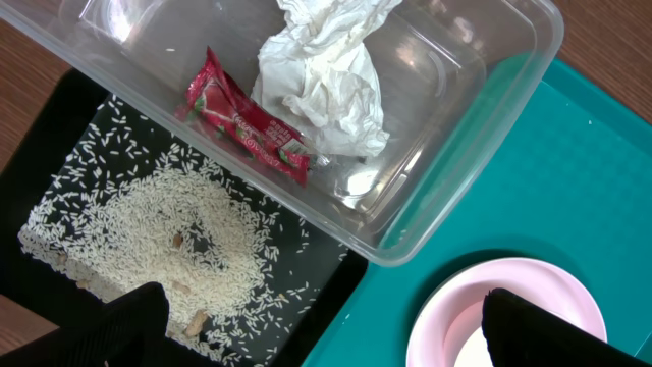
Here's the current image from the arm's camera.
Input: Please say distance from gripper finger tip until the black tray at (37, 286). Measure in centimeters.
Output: 32 cm
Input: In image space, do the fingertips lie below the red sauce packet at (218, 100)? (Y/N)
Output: Y
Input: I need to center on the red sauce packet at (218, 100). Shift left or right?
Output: Left
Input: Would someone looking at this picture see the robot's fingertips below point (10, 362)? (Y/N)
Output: N
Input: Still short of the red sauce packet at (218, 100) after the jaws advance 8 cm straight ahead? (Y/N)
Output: Y
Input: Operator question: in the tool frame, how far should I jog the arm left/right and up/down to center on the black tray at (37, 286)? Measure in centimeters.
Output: Left: 25 cm; down: 13 cm
